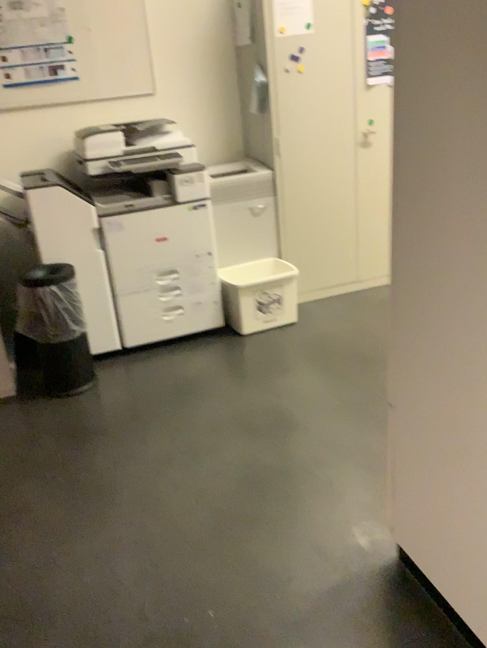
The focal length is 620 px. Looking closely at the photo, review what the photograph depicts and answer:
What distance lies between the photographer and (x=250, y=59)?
358 centimetres

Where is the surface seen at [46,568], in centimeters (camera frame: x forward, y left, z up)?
(194, 62, -77)

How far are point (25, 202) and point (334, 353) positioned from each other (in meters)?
1.70

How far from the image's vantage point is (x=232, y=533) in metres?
2.01

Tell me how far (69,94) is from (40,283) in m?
1.25

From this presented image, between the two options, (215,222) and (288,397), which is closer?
(288,397)

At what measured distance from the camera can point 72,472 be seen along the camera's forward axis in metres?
2.40

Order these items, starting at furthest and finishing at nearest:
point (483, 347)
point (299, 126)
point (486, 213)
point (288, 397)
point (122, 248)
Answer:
point (299, 126)
point (122, 248)
point (288, 397)
point (483, 347)
point (486, 213)

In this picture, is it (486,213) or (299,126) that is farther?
(299,126)

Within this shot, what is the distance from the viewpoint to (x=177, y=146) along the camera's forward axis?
10.9ft

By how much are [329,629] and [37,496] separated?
1.19 metres

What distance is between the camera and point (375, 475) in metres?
2.23

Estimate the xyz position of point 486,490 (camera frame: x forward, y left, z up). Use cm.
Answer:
(133, -52, -35)

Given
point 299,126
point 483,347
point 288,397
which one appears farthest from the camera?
point 299,126

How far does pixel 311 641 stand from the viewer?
1.61 m

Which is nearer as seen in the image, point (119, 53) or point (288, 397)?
point (288, 397)

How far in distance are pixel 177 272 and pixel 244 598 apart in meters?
1.88

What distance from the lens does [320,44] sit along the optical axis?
330cm

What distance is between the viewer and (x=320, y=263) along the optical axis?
375cm

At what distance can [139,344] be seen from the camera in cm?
335

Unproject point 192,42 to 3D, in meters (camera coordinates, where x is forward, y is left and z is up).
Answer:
(3.59, 0.30, 1.62)

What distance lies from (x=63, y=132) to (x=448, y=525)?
2955 mm

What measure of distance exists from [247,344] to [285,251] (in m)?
0.65
